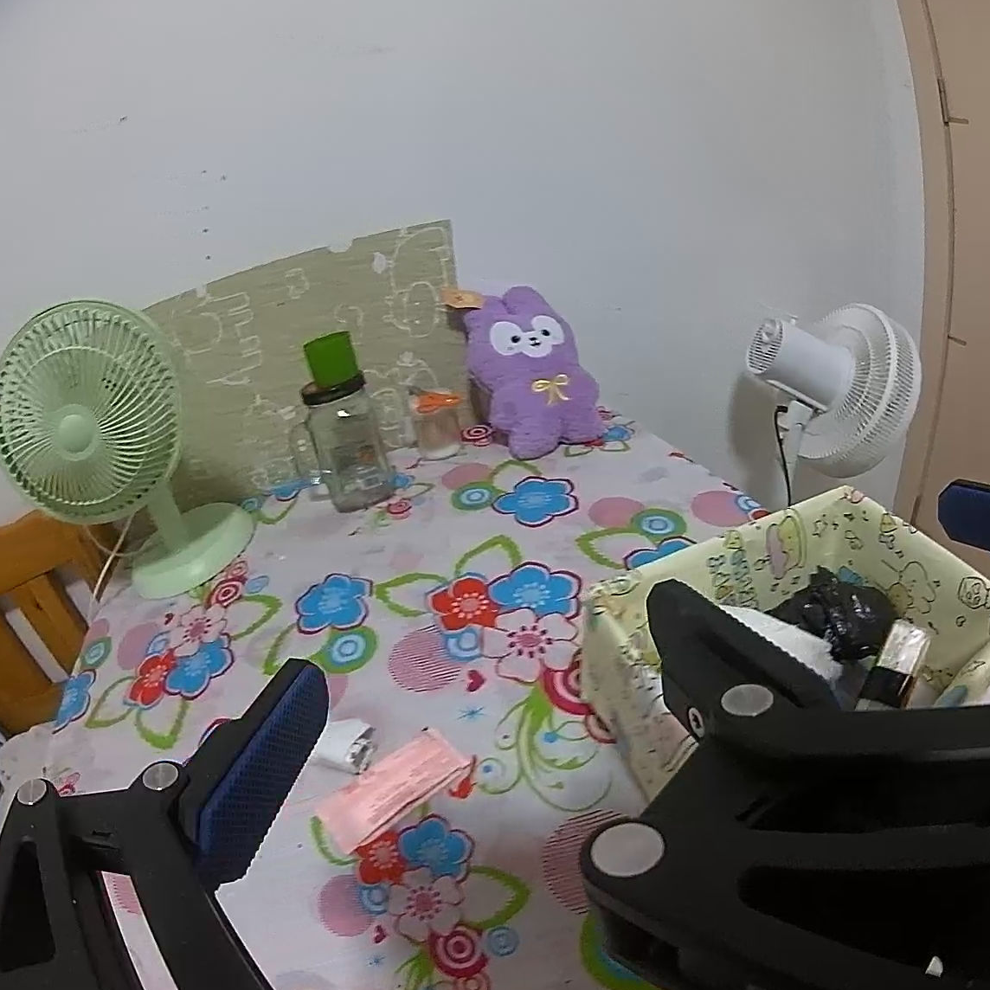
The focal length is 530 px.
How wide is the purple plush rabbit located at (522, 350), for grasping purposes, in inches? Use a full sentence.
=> The real width of the purple plush rabbit located at (522, 350) is roughly 4.6 inches.
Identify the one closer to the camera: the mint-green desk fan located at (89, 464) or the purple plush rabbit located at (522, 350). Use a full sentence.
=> Between the mint-green desk fan located at (89, 464) and the purple plush rabbit located at (522, 350), the one closer to the camera is the mint-green desk fan.
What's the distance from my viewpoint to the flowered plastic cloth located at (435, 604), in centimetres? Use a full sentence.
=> From the lens, the flowered plastic cloth located at (435, 604) is about 41.7 centimetres away.
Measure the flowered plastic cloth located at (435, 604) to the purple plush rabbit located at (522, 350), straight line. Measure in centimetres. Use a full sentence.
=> The distance separating the flowered plastic cloth located at (435, 604) and the purple plush rabbit located at (522, 350) is roughly 32.5 centimetres.
